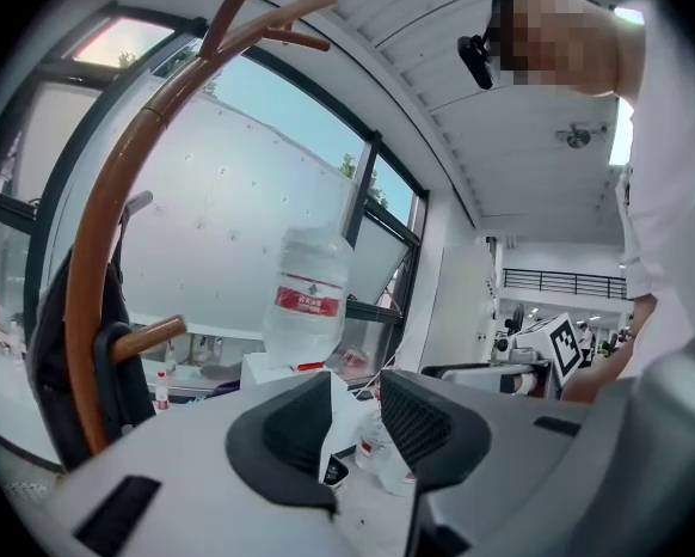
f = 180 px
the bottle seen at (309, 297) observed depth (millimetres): 510
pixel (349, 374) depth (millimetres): 1633
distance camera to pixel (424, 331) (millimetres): 1504
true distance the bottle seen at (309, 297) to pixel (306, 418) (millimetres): 447
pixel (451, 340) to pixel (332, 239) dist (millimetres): 1343
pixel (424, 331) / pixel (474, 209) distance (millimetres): 1814
